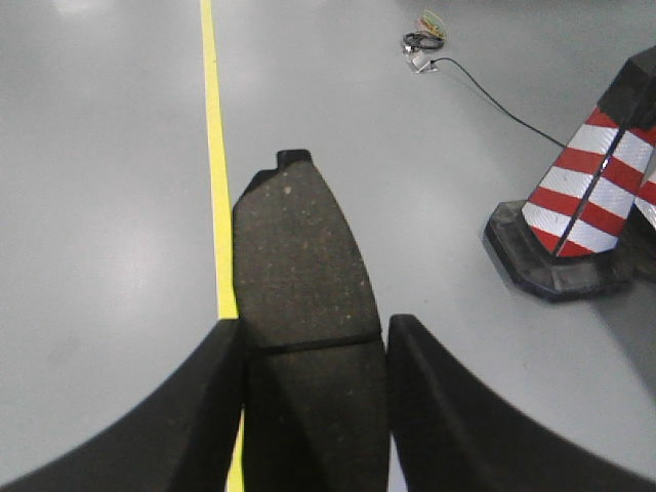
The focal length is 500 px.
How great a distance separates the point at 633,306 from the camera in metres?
1.39

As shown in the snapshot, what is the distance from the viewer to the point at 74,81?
2055 millimetres

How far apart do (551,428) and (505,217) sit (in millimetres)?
616

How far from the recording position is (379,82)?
2.14 m

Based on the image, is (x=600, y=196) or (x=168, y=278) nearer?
(x=600, y=196)

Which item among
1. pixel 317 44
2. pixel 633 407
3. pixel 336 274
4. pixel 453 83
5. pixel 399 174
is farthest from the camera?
pixel 317 44

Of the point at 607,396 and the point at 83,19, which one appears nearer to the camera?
the point at 607,396

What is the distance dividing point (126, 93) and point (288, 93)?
0.64m

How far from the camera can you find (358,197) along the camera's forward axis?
164.5 cm

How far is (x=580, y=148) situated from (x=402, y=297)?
586 mm

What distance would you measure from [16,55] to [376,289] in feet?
6.18

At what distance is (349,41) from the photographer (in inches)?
93.73

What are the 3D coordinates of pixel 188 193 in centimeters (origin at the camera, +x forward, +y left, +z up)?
(162.0, 41.3, 9.7)

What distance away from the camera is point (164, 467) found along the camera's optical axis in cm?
7.4

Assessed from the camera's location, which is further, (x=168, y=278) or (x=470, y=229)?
(x=470, y=229)

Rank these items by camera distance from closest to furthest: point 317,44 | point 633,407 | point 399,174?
point 633,407 → point 399,174 → point 317,44

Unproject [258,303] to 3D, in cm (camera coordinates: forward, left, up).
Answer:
(13.6, 1.6, -2.2)

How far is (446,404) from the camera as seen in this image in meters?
0.09

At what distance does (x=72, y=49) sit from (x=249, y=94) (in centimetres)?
86.0

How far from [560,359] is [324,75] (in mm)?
1440

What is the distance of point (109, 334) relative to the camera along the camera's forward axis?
1.26m

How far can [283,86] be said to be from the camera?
2.09m

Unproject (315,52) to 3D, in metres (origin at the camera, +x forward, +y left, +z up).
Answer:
(2.289, 0.008, 0.772)
